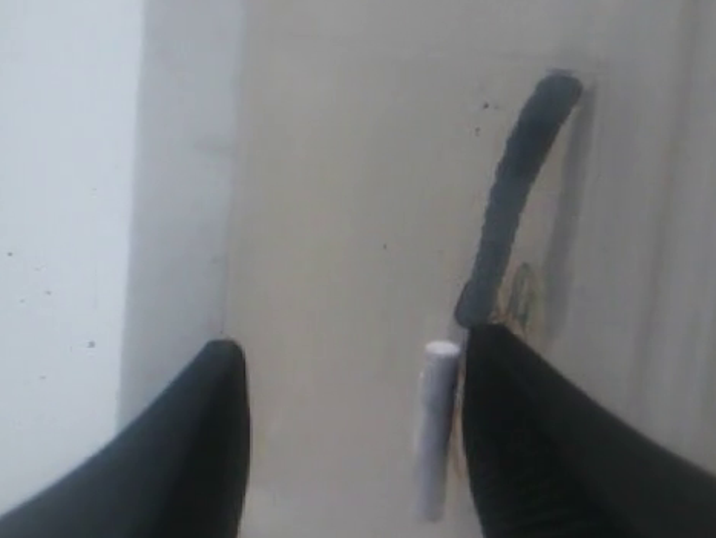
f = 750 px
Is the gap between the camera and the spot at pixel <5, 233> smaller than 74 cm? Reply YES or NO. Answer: YES.
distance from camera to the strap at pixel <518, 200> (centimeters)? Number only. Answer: 12.9
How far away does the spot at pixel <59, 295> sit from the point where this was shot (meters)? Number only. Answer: 0.366
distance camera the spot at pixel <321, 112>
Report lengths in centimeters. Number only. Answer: 12.7
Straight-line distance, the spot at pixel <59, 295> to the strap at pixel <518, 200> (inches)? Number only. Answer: 11.6
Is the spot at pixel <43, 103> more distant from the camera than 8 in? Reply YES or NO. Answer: YES.
